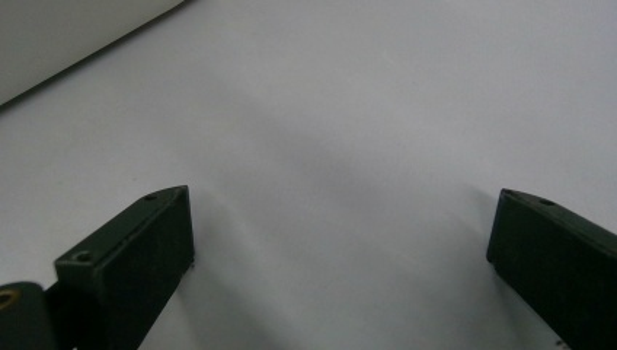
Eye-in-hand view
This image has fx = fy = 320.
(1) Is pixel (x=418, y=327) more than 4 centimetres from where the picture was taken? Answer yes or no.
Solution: yes
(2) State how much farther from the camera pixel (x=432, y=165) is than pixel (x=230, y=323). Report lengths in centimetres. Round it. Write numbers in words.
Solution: two centimetres
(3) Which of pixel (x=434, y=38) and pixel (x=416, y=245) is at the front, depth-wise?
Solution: pixel (x=416, y=245)
